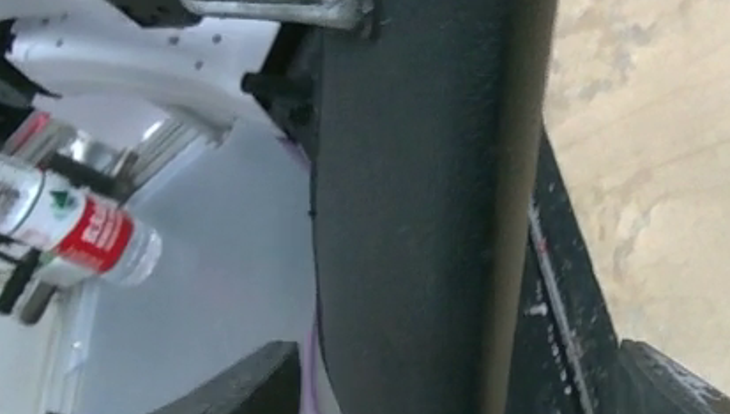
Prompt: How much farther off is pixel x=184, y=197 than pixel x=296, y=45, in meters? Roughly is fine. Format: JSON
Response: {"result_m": 0.38}

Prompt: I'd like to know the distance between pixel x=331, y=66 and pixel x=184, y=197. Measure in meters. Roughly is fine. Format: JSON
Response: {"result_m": 0.66}

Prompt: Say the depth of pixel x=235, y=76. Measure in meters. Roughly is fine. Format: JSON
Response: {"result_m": 0.45}

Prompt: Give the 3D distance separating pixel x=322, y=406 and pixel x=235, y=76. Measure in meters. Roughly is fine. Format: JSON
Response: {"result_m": 0.21}

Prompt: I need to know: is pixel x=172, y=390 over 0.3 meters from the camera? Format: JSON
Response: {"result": true}

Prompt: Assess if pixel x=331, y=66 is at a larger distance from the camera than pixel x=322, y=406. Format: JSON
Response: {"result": false}

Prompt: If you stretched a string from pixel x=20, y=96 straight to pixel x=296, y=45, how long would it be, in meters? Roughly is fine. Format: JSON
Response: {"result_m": 0.22}

